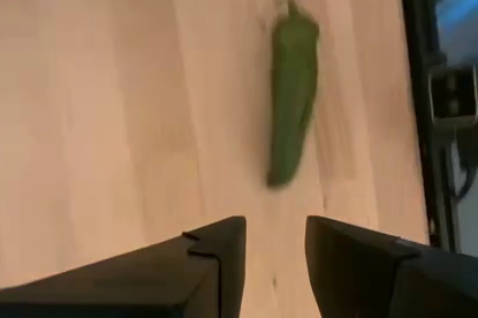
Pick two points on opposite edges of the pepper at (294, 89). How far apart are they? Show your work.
Actual size ~ 3.3 cm
Endpoints: (271, 89), (316, 90)
Apparent size = sqrt((316 - 271)**2 + (90 - 89)**2) = 45 px
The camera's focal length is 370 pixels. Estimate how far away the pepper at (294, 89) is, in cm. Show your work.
Distance = focal length * actual size / apparent size = 370 * 3.3 / 45 = 27.1 cm
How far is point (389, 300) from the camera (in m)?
0.068
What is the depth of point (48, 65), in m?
0.262
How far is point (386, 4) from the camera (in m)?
0.322
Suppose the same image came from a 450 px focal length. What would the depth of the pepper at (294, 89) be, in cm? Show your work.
Distance = focal length * actual size / apparent size = 450 * 3.3 / 45 = 33.0 cm
